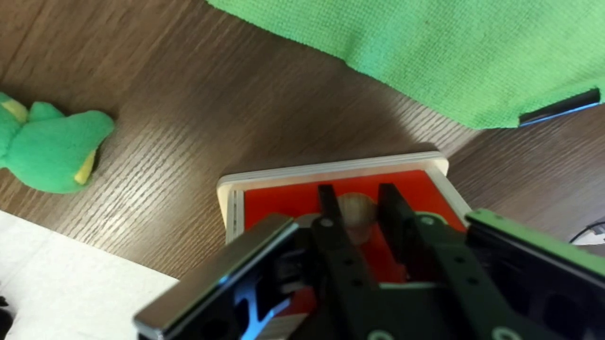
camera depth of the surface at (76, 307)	140 centimeters
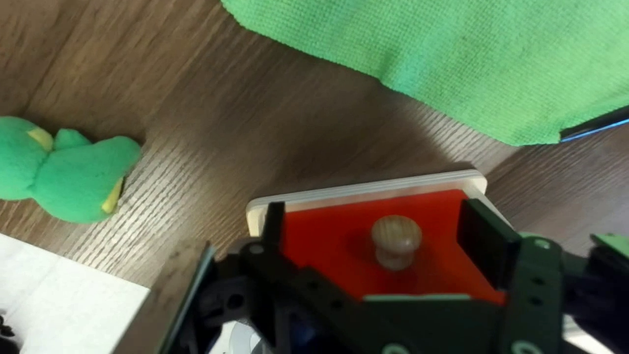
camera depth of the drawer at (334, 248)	18 centimeters
